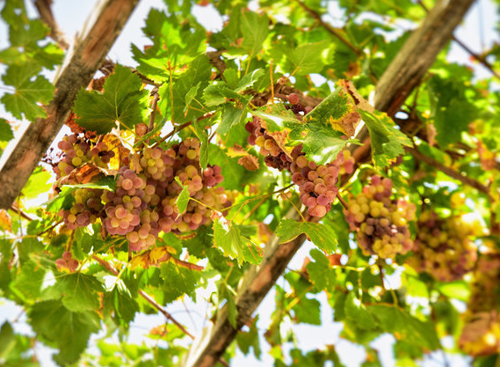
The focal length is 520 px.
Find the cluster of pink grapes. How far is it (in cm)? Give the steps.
Position in the image: (149, 194)
Edge pixels: (61, 211), (221, 181)
Span in pixels = √((221 - 61)² + (211 - 181)²) = 163 px
Actual span ≈ 24.7 cm
Distance from the camera = focal length × actual span / span in pixels = 520 × 24.7 / 163 = 78.8 cm
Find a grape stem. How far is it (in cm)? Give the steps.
Position in the image: (182, 127)
Edge pixels: (151, 147), (214, 112)
Span in pixels = √((214 - 151)² + (147 - 112)²) = 72 px
Actual span ≈ 10.7 cm
Distance from the camera = focal length × actual span / span in pixels = 520 × 10.7 / 72 = 77.3 cm
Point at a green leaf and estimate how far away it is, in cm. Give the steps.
Position in the image: (112, 103)
Edge pixels: (77, 122), (141, 85)
Span in pixels = √((141 - 77)² + (122 - 85)²) = 74 px
Actual span ≈ 10.8 cm
Distance from the camera = focal length × actual span / span in pixels = 520 × 10.8 / 74 = 75.9 cm
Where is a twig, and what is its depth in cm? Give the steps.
Position in the image: (449, 171)
Edge pixels: (406, 148), (489, 192)
Span in pixels = √((489 - 406)² + (192 - 148)²) = 94 px
Actual span ≈ 20.0 cm
Distance from the camera = focal length × actual span / span in pixels = 520 × 20.0 / 94 = 110.6 cm
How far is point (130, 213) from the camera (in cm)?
75.2
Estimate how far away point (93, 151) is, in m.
0.78
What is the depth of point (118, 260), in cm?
90.8
